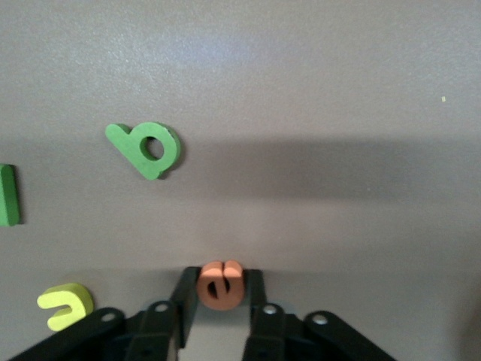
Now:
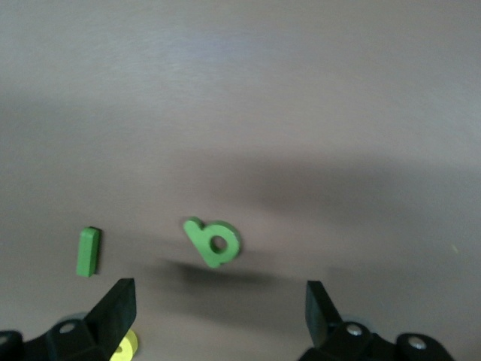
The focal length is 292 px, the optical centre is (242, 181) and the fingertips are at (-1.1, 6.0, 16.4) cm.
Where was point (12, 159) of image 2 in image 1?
out of view
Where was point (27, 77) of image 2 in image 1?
out of view
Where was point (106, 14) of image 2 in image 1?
out of view
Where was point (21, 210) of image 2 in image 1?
out of view
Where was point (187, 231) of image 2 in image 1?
[111, 138]
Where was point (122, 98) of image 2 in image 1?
out of view
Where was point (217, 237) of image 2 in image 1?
[148, 139]
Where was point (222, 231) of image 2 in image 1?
[154, 130]
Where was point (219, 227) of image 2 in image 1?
[150, 125]
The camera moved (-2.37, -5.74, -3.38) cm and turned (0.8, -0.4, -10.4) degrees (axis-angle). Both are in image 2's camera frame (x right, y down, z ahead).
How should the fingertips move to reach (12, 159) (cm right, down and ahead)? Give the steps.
Same point in image 1: out of view, so can't triangulate
Estimated depth ≈ 17.6 cm
Right of the camera ≈ -14.1 cm
Down from the camera ≈ -1.3 cm
From the fingertips = (right, down, depth) - fingertips = (-14.1, -1.3, 17.6) - (-1.1, 6.0, 16.4) = (-13.0, -7.3, 1.2) cm
Between the fingers? no
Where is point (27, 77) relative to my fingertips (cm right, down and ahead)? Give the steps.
Same point in image 1: out of view, so can't triangulate
Estimated depth ≈ 16.6 cm
Right of the camera ≈ -12.4 cm
Down from the camera ≈ -6.0 cm
From the fingertips = (right, down, depth) - fingertips = (-12.4, -6.0, 16.6) - (-1.1, 6.0, 16.4) = (-11.3, -12.0, 0.2) cm
Between the fingers? no
